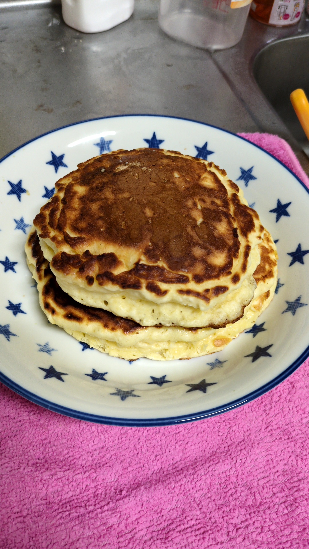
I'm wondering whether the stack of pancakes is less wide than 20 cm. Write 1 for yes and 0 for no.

1

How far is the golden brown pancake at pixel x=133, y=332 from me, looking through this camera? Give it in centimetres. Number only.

34.3

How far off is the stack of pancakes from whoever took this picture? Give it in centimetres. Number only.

33.0

